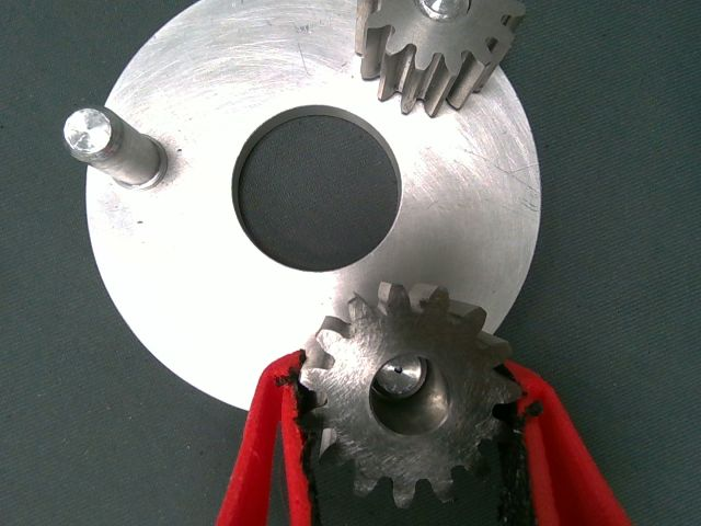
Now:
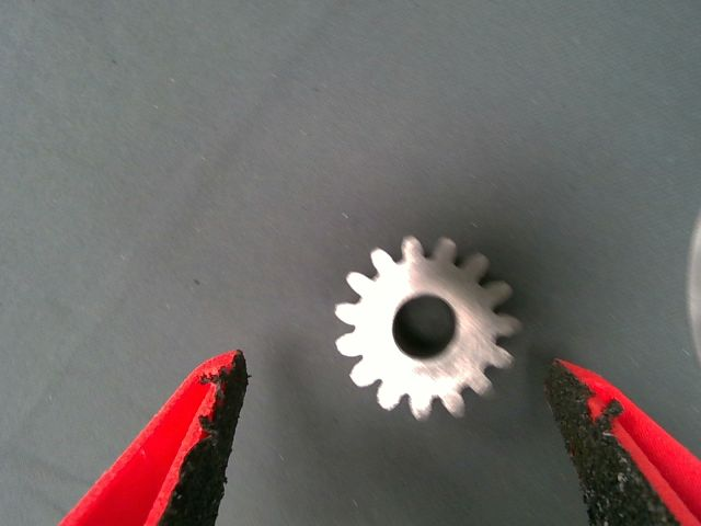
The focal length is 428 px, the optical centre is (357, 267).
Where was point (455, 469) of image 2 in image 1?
out of view
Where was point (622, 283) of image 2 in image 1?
[51, 207]
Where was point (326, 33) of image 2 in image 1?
out of view
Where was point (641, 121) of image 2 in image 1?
[64, 66]
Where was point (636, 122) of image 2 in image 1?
[60, 67]
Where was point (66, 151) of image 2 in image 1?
out of view
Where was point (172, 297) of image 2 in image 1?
out of view
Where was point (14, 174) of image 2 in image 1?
out of view
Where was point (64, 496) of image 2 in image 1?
out of view
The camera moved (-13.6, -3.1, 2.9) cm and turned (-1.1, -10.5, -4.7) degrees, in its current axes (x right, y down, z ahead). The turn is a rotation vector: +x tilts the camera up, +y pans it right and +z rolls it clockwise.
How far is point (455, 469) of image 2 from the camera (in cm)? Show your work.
In image 1: out of view, so can't triangulate
Depth by eye ~ 11.6 cm
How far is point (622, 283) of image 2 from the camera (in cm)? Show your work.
In image 1: (51, 207)
Lens distortion: small
With the camera's turn undone = (51, 207) rotated by (1.1, 10.5, 4.7) degrees = (161, 186)
Disparity in x = 161 - 622 = -461 px
Pixels from centre = 161 - 357 = -196 px
Depth = (focal length * move right - pixels from centre * move ahead) / disparity = (428 * (-13.6) - (-196) * 2.9) / (-461) = (-5820.8 - (-568.4)) / (-461) = -5252.4 / (-461) = 11.4 cm
